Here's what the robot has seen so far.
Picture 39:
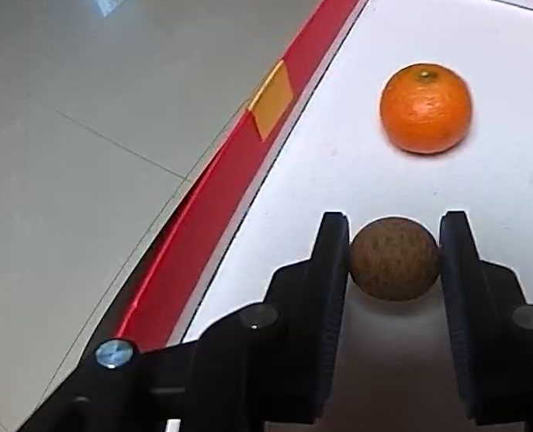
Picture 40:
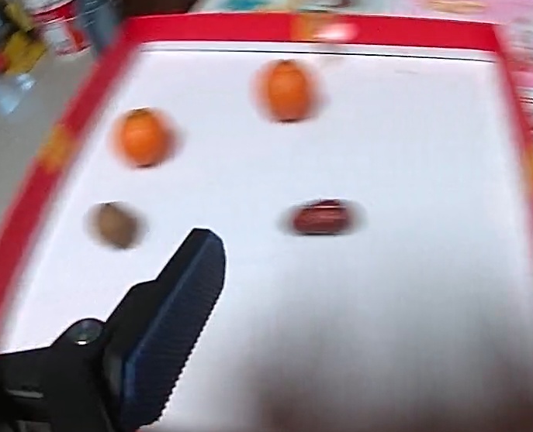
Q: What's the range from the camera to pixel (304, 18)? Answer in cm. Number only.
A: 28.8
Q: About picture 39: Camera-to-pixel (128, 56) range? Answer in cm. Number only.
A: 146.4
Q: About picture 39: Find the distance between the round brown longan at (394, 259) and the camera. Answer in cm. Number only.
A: 12.4
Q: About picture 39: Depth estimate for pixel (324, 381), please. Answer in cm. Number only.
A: 8.0
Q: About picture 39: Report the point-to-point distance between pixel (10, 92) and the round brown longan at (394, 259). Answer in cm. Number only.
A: 173.8
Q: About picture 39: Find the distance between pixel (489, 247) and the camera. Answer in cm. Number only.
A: 14.1
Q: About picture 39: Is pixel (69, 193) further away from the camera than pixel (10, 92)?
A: No.
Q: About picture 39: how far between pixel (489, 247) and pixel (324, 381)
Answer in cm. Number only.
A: 8.8
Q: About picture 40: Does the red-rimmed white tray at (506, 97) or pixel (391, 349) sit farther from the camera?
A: red-rimmed white tray at (506, 97)
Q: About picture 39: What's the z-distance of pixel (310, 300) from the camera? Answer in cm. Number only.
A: 9.2
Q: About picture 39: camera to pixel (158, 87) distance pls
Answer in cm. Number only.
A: 135.3
